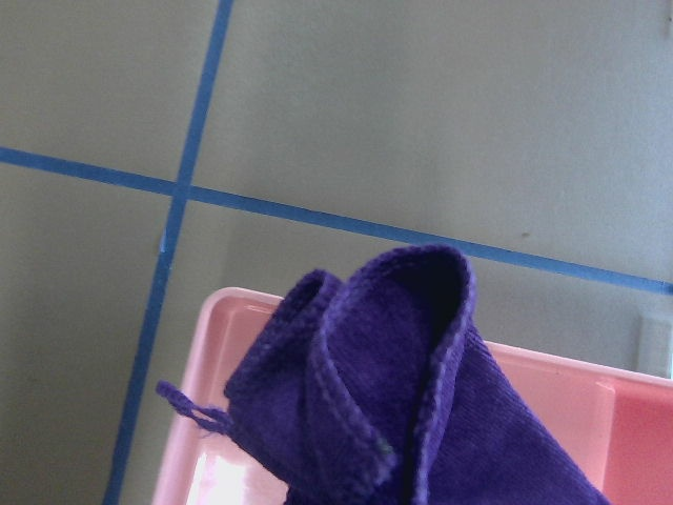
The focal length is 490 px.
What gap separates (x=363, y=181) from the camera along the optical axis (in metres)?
0.361

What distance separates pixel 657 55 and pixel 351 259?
12.68 inches

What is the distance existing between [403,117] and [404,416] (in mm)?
283

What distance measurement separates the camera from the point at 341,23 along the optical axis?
36.9 cm

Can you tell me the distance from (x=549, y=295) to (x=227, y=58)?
30.1cm

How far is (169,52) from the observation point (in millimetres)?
345

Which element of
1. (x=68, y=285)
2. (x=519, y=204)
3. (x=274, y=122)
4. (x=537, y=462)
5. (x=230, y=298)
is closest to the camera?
(x=537, y=462)

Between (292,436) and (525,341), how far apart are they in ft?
0.950

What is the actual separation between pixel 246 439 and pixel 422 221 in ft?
0.845

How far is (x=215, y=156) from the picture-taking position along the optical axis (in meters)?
0.345

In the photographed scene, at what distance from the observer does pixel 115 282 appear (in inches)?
12.87

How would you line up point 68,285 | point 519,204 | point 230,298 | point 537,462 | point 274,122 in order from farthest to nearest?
point 519,204 > point 274,122 > point 68,285 > point 230,298 > point 537,462

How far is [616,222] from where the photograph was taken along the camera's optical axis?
1.294ft

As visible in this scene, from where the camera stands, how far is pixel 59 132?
0.328 meters

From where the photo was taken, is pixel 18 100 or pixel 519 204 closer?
pixel 18 100

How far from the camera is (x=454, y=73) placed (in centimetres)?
38.1

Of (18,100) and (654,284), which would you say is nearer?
(18,100)

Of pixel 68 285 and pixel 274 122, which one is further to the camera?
pixel 274 122

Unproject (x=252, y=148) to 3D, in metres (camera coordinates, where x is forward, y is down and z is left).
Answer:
(0.350, -0.073, 0.061)

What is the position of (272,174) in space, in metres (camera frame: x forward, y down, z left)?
(0.351, -0.055, 0.047)

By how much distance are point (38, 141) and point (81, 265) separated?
0.291ft

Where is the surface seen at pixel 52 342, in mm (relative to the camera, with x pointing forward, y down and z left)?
(317, 60, 187)

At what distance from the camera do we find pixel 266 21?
0.359 metres
